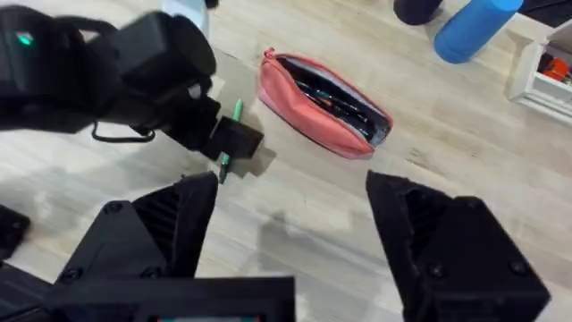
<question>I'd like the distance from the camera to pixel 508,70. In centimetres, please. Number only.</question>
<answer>60.3</answer>
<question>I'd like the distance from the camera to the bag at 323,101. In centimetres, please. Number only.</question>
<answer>50.5</answer>
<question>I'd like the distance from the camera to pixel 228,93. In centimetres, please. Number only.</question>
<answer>56.5</answer>
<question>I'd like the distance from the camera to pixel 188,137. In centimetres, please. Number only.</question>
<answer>38.1</answer>
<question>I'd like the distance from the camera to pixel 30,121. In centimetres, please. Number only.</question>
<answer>26.0</answer>
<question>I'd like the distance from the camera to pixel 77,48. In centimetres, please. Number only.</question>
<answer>27.2</answer>
